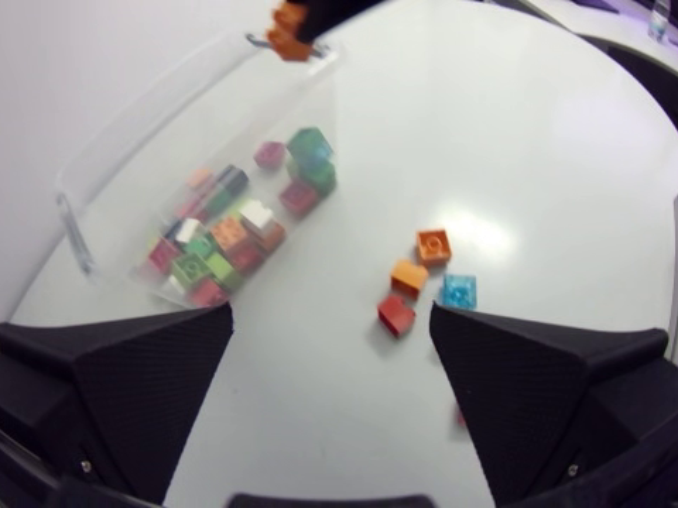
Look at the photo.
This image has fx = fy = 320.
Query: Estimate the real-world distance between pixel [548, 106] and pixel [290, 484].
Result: approx. 25.0 inches
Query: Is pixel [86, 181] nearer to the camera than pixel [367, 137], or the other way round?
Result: pixel [86, 181]
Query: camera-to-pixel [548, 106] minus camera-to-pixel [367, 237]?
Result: approx. 2.5 inches
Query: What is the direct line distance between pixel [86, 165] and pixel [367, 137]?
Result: approx. 14.1 inches
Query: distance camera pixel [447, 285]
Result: approx. 11.4 inches
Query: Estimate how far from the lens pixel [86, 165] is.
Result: approx. 9.8 inches
